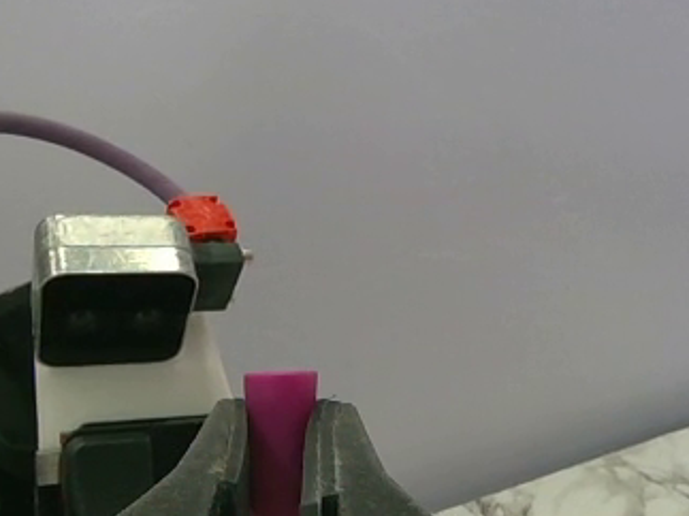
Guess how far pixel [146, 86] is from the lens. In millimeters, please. 707 mm
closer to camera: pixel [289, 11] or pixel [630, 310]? Pixel [289, 11]
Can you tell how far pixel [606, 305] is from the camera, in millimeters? 823 mm
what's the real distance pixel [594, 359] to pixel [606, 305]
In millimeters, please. 55 mm
